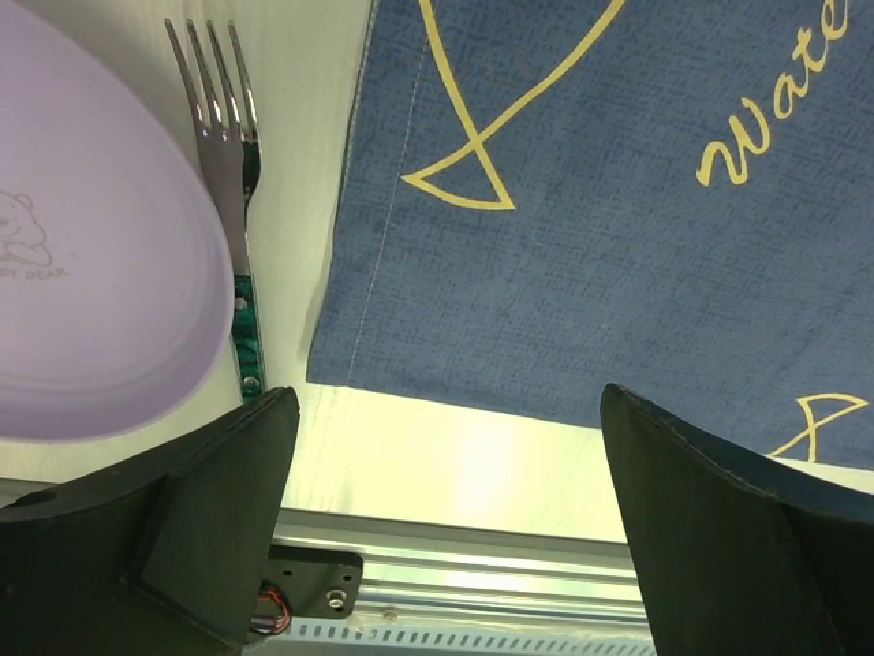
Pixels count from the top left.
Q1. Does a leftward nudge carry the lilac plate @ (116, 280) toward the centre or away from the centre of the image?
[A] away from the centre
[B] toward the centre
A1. A

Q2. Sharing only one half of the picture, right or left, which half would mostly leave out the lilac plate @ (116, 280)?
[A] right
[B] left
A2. A

